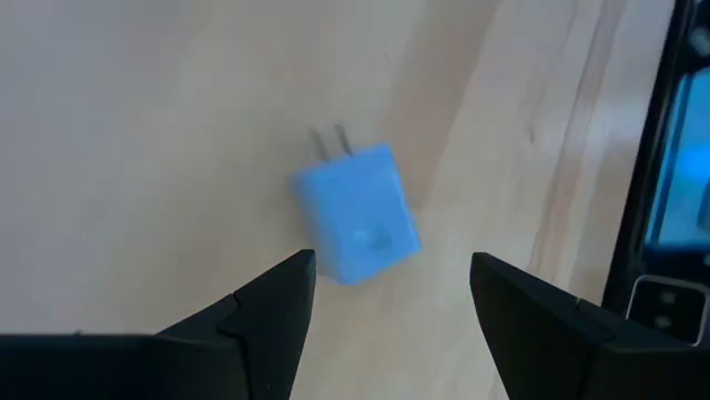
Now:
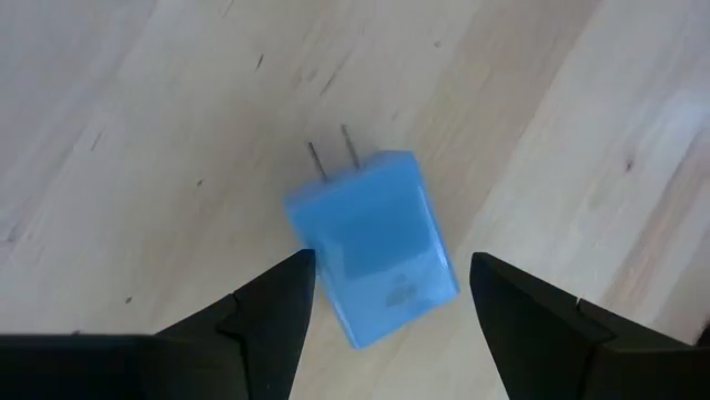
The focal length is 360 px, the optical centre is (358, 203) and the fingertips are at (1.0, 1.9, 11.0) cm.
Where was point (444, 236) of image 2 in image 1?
[409, 203]
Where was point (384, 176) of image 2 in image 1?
[367, 159]
